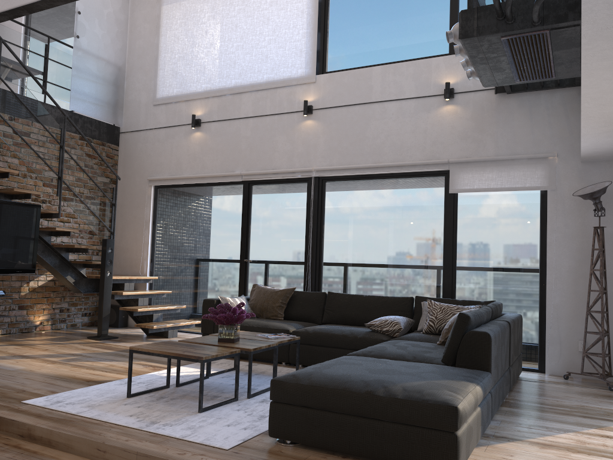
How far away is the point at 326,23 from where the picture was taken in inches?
258

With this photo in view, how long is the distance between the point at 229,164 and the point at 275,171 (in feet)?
2.46

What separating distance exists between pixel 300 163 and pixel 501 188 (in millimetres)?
2386

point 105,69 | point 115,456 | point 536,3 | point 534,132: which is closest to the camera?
point 115,456

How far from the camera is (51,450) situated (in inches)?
114

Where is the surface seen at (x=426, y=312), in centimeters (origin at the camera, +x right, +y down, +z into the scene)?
(114, 70, 504)

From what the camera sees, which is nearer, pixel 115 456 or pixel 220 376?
pixel 115 456

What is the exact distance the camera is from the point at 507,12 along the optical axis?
321 centimetres

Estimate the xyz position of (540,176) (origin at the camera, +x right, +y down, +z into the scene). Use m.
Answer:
(2.32, -0.61, 5.25)

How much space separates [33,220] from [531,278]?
206 inches

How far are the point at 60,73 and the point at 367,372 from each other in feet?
20.9

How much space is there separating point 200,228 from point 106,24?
3309 millimetres

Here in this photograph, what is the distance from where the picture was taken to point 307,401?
272 cm

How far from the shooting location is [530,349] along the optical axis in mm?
5281

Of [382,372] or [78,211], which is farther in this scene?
[78,211]

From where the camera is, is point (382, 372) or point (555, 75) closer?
point (382, 372)

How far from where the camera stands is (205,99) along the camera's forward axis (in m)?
7.27

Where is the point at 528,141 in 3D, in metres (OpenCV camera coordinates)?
(2.24, -0.98, 5.34)

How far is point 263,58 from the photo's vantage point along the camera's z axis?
6866 mm

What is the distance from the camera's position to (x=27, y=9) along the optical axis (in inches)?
145

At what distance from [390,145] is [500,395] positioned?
3205mm

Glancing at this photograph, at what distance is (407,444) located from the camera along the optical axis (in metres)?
2.48

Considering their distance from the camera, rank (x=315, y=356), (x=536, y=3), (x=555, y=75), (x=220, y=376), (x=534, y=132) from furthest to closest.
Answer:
(x=534, y=132) → (x=315, y=356) → (x=220, y=376) → (x=555, y=75) → (x=536, y=3)
